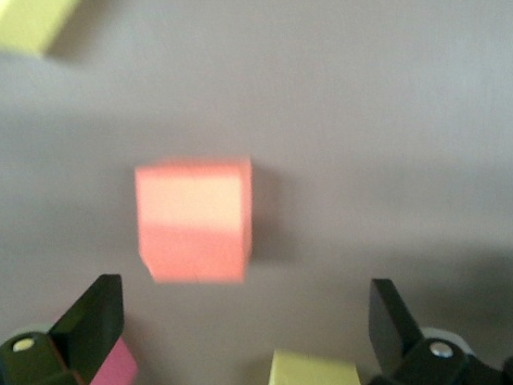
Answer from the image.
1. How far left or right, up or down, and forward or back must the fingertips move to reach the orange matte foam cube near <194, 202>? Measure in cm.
left: 3.3 cm; up: 2.3 cm; forward: 7.0 cm
